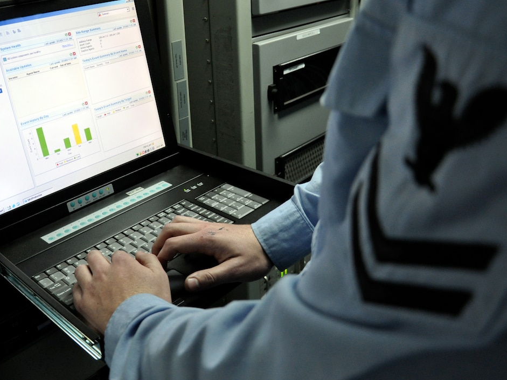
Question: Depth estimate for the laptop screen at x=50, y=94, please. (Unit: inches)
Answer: 46.2 in.

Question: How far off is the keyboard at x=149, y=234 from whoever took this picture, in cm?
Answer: 112.3 cm.

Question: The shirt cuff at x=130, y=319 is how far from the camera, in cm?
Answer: 83.4 cm.

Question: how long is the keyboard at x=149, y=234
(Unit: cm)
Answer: 38.4 cm.

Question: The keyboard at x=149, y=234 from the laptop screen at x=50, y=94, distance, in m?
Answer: 0.295 m.

